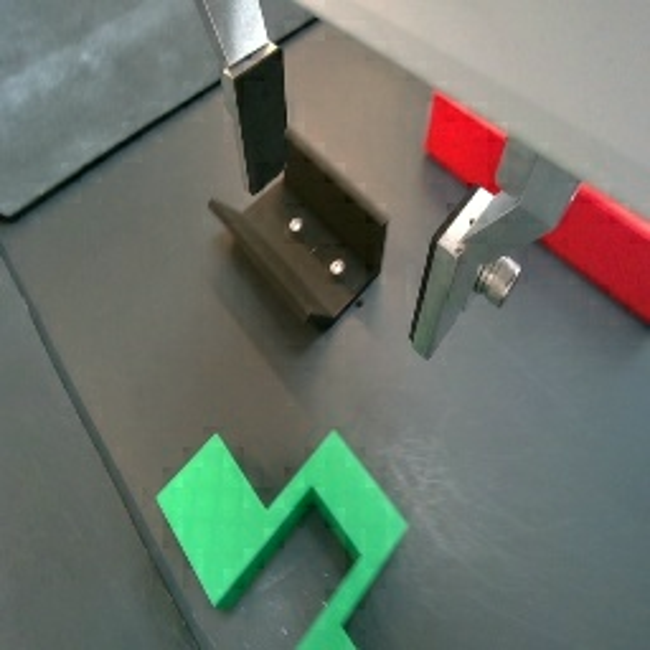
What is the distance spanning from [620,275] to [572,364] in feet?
0.225

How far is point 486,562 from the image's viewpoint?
24.4 cm

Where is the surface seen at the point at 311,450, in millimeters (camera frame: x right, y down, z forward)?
(-5, 66, 275)

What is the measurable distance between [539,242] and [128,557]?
368 millimetres

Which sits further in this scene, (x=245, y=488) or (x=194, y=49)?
(x=194, y=49)

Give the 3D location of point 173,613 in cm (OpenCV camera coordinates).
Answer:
(-8.2, 12.4, 22.4)

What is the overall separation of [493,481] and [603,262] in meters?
0.168

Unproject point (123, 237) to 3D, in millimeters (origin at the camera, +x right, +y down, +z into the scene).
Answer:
(-177, -59, 358)

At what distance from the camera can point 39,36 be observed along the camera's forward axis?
36.6 centimetres

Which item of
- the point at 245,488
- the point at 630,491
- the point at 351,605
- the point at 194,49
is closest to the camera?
the point at 351,605

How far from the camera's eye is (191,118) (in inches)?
16.86

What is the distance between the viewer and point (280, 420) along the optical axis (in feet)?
0.932

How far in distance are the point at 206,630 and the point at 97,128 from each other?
14.09 inches

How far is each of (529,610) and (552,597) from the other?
0.63 inches

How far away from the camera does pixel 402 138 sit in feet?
1.354

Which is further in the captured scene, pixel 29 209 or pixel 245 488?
pixel 29 209

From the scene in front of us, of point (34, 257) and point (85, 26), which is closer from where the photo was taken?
point (34, 257)

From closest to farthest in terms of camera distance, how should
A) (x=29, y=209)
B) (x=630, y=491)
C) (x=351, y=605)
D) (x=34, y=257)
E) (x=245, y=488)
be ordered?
(x=351, y=605)
(x=245, y=488)
(x=630, y=491)
(x=34, y=257)
(x=29, y=209)

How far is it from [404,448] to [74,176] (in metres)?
0.368

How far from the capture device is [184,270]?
0.342m

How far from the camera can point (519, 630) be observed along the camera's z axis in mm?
229

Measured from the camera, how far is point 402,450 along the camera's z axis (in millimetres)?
274

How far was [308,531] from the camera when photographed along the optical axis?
0.829 ft
